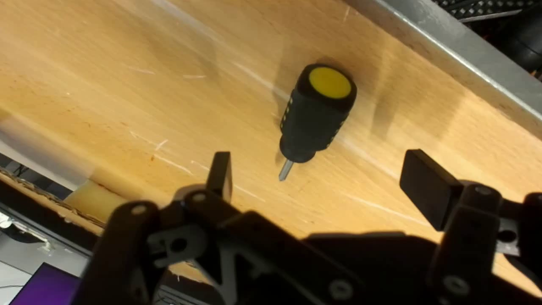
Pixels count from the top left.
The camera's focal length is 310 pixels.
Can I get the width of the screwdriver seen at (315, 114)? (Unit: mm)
29 millimetres.
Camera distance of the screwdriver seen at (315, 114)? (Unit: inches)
5.9 inches.
